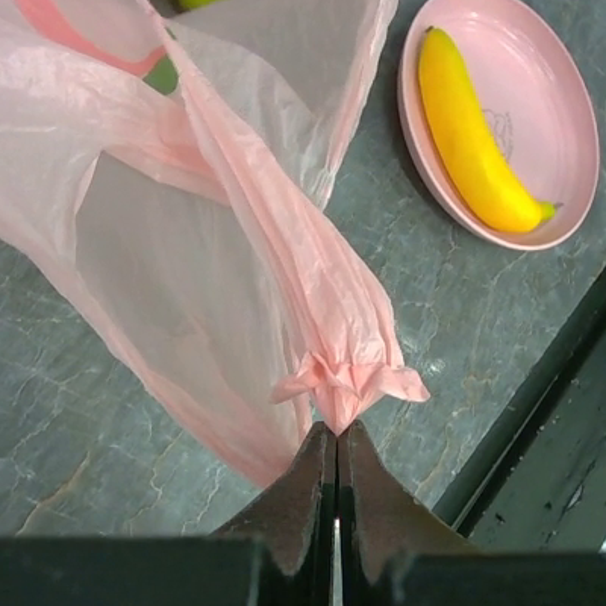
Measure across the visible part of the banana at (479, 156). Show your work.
Actual size ≈ 14.4 cm
Edge pixels: (418, 56), (525, 232)
Size in the image = sqrt((525 - 418)^2 + (232 - 56)^2) = 206 px
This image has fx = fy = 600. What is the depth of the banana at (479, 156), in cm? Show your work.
Distance = focal length * actual size / size in the image = 600 * 14.4 / 206 = 41.9 cm
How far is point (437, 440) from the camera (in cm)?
41.0
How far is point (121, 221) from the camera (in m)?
0.204
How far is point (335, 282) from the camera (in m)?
0.139
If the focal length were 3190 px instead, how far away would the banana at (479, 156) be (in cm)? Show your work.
Distance = focal length * actual size / size in the image = 3190 * 14.4 / 206 = 223.0 cm
